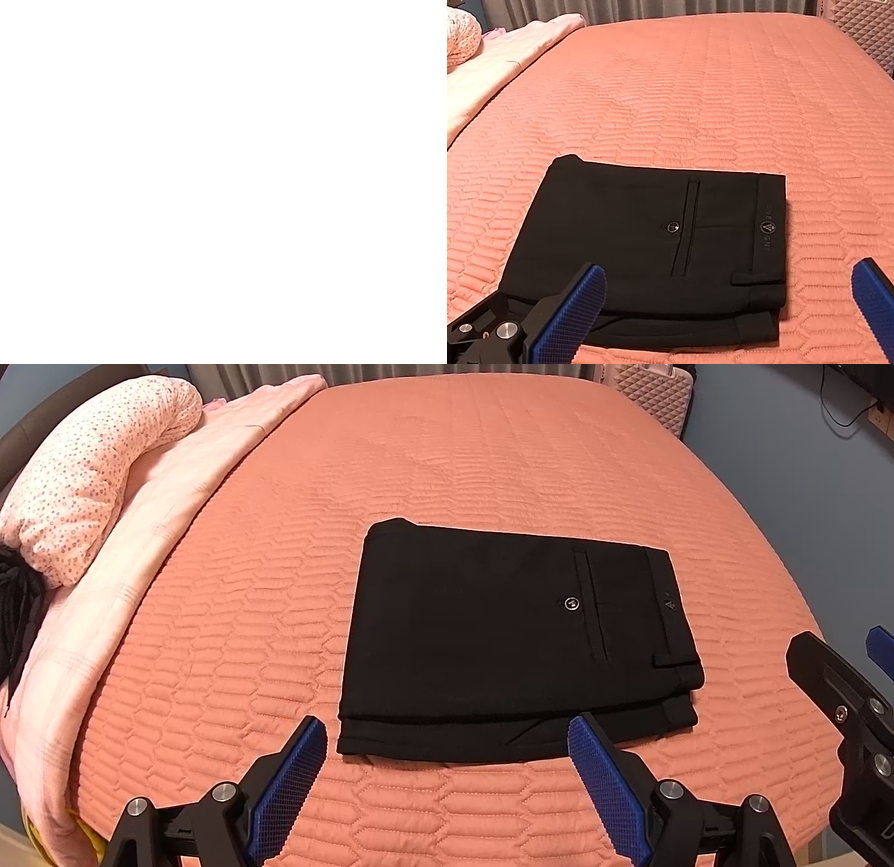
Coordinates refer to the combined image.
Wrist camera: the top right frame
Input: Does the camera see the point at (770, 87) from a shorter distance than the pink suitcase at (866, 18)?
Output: yes
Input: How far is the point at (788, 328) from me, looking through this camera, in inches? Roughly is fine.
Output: I'd estimate 11 in.
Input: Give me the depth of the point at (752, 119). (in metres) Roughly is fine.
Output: Looks like 0.56 m.
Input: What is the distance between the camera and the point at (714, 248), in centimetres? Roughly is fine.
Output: The camera is 33 cm from the point at (714, 248).
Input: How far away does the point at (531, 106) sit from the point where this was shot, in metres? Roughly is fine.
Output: 0.73 m from the camera.
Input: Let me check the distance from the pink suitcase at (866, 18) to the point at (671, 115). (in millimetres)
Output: It's about 1208 mm.
